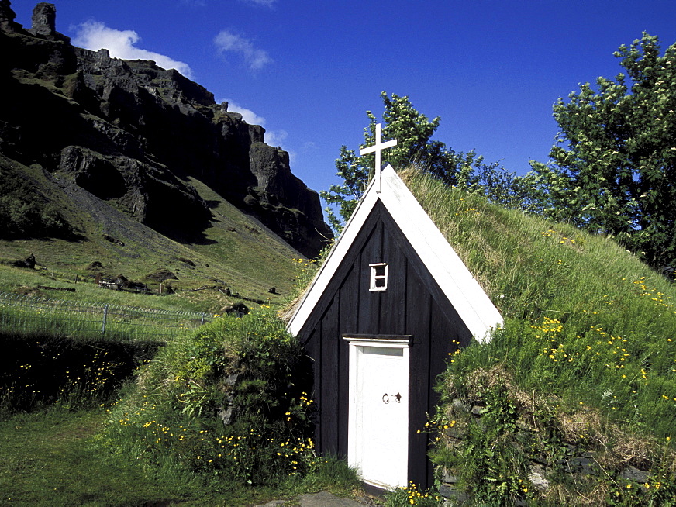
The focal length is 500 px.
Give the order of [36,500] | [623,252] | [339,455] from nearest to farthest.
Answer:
[36,500]
[339,455]
[623,252]

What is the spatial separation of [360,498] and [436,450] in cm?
186

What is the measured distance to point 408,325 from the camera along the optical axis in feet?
26.3

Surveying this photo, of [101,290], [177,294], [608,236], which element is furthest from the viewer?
[177,294]

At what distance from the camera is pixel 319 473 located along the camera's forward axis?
8.65 m

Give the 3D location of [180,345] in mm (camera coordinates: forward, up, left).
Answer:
(10376, -1945, 3341)

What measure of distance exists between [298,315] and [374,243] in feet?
7.41

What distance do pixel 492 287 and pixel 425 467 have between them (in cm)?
294

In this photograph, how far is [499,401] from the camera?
20.5 feet

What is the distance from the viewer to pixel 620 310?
322 inches

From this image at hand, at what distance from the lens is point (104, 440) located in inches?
398

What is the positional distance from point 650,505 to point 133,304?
32260 millimetres

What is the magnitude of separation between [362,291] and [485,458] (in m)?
3.57

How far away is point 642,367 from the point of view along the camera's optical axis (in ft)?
22.8

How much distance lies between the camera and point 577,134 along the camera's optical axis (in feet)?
64.7

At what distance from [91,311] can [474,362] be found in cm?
1431

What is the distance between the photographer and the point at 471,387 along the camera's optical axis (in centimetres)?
657

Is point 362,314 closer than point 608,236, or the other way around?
point 362,314

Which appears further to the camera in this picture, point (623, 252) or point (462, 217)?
point (623, 252)

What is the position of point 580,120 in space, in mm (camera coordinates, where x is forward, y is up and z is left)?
(19908, 5261, -9575)

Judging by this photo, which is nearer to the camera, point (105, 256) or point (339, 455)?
point (339, 455)

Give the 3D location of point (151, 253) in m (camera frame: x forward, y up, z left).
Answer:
(69.51, 0.05, 26.49)

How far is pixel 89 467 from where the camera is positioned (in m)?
8.93
